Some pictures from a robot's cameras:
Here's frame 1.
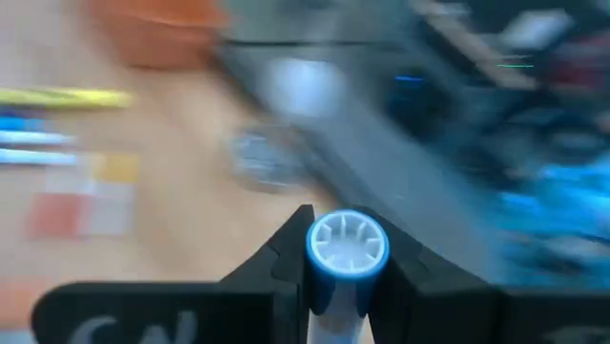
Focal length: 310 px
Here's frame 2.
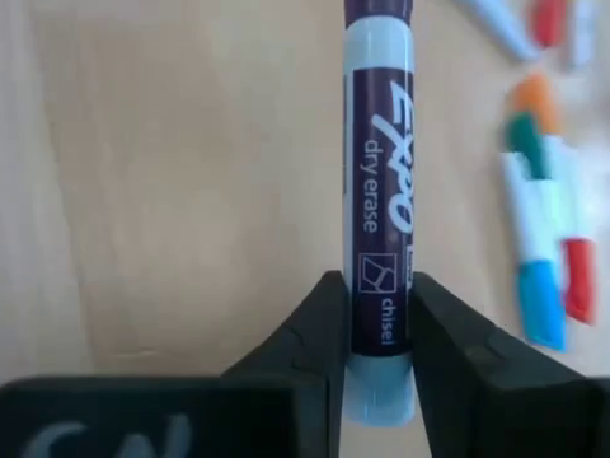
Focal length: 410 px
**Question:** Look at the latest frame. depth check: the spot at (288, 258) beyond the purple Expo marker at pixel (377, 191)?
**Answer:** yes

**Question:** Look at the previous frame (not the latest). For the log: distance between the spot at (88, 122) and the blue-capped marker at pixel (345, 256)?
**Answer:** around 353 mm

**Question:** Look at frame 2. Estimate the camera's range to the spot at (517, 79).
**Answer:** around 209 mm

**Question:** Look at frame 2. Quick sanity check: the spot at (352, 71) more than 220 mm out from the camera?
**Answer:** no

